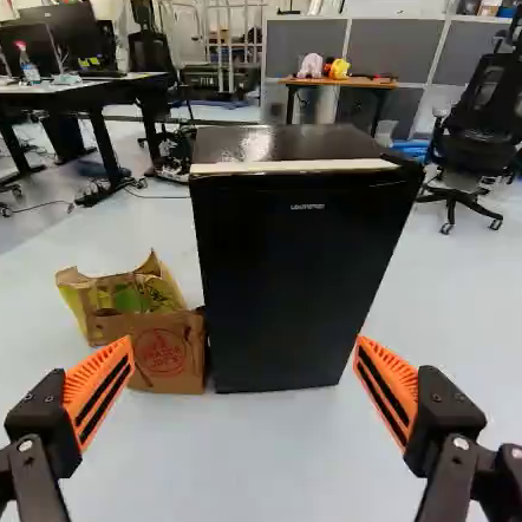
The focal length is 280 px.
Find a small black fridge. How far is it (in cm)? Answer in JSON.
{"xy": [306, 271], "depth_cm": 65.5}
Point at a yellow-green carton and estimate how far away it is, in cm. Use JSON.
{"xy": [119, 297], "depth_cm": 112.6}
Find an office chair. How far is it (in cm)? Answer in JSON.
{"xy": [495, 112], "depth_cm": 147.8}
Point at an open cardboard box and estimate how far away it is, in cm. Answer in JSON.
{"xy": [168, 346], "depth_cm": 93.5}
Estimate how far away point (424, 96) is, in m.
2.72
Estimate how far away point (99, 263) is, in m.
1.59
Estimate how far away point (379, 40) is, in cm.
254.2
